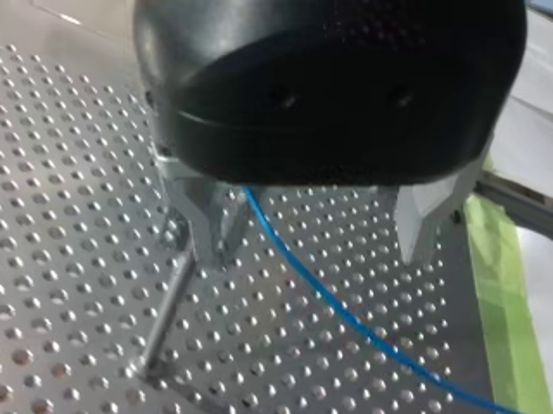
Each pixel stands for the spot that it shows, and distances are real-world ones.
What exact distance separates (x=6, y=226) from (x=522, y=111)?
2.090 ft

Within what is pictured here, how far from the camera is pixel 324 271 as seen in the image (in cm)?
38.0

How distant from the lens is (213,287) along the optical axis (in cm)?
33.6

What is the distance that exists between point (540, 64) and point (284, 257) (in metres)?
0.733

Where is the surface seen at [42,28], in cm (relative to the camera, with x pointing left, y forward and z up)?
(19.7, 44.7, 15.0)

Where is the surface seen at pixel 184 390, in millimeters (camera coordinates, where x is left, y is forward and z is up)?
(51, 284, -101)

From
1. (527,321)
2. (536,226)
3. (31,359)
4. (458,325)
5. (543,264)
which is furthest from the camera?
(536,226)

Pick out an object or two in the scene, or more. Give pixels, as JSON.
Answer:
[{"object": "thin blue cable", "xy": [353, 321]}]

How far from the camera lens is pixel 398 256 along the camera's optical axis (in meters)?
0.421

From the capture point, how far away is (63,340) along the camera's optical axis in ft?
0.914

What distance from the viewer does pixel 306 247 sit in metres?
0.389

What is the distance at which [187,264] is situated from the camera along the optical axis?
219mm

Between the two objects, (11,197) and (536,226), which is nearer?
(11,197)

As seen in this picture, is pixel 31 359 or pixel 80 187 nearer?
pixel 31 359

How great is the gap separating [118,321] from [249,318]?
8.1 centimetres

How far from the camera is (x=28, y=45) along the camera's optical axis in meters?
0.425

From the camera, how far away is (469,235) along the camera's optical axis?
1.549 feet

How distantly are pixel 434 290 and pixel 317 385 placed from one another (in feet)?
0.467
